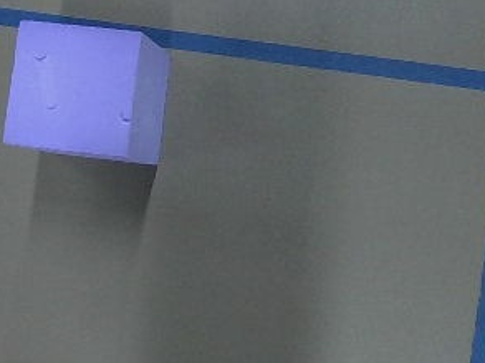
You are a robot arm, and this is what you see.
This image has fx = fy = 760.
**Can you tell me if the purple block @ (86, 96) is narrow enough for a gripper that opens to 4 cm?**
no

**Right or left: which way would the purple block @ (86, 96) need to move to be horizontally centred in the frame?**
right

